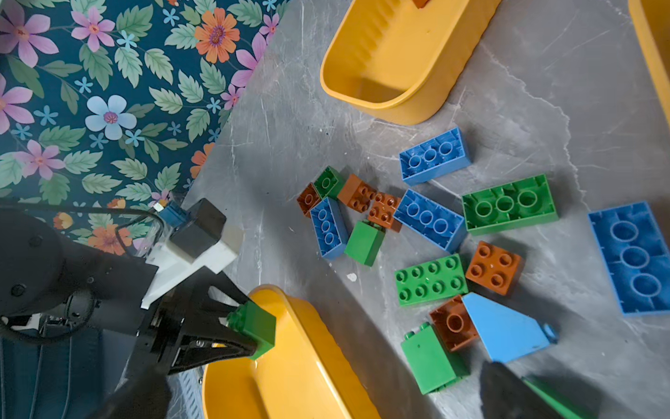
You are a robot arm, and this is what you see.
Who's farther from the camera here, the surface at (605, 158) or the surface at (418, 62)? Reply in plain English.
The surface at (418, 62) is the more distant one.
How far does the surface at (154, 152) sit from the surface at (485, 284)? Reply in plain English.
~28.2 in
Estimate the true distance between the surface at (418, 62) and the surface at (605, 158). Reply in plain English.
That's roughly 8.3 in.
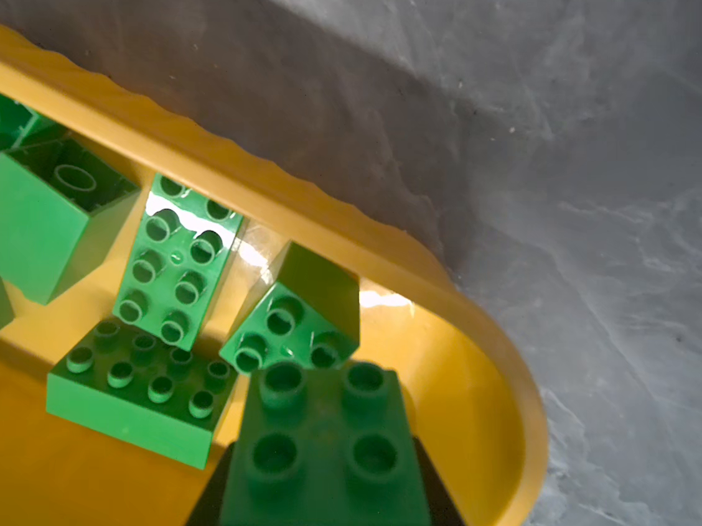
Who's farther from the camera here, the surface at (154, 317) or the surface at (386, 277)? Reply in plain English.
The surface at (154, 317) is the more distant one.
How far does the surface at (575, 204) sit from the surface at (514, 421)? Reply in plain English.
~3.1 in
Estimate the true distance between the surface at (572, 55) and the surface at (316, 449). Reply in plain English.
That's roughly 5.1 in.
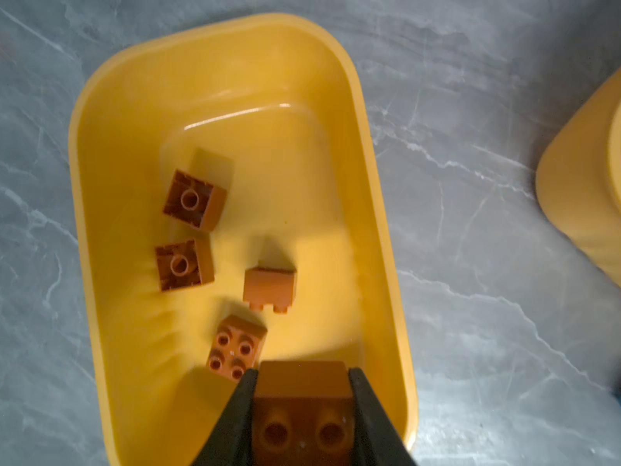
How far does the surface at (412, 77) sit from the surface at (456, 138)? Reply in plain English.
~2.2 in
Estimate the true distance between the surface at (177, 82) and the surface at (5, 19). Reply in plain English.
That's roughly 8.3 in.
